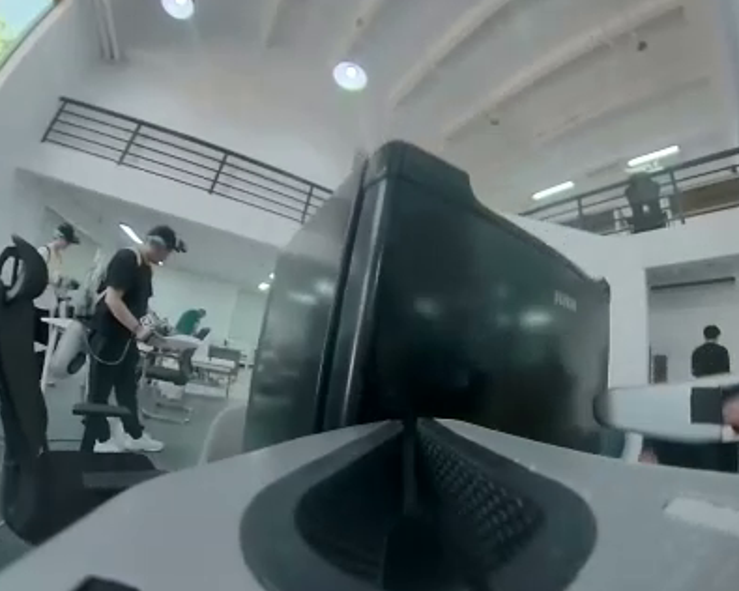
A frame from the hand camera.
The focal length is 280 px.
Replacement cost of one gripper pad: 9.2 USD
Along the viewing direction, how far away is the point at <650, 272> in cm? It's about 260 cm away.
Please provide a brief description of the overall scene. A large, dark, glossy object stands directly in front of the pale gripper in a spacious white indoor area. On the left, people wearing headgear are standing near tables and chairs, and another person in dark clothing is visible on the right. Upper levels with dark railings are visible beneath a white ceiling with lights.
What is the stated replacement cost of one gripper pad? 9.2 USD
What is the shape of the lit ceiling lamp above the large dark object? Round
Is it the case that the point at <648, 238> lies farther from the camera than the point at <498, 43>? (Y/N) N
Tell me which of the point at <648, 219> and the mezzanine railing at <188, 169> sits nearer to the lens. The nearer one is the point at <648, 219>.
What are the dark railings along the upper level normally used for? Preventing people from falling
How far from the camera would you say the point at <489, 64> is in cm? Roughly 399 cm from the viewpoint.
